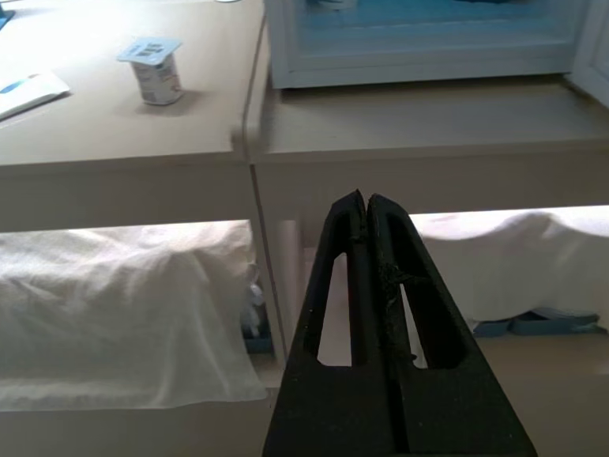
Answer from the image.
Distance of point (x=586, y=364) from the lens? Tell me briefly. In this image, the depth of point (x=586, y=364) is roughly 0.891 m.
In the actual world, point (x=73, y=142) is how far from point (x=586, y=364)? Tell me briefly. The distance from point (x=73, y=142) to point (x=586, y=364) is 0.885 m.
What distance separates point (x=81, y=455) from the camera? Tell me briefly. Looking through the camera, point (x=81, y=455) is about 1.070 m away.
How far is point (x=17, y=456) from me, looking through this camera? Tell me briefly. Point (x=17, y=456) has a depth from the camera of 1.075 m.
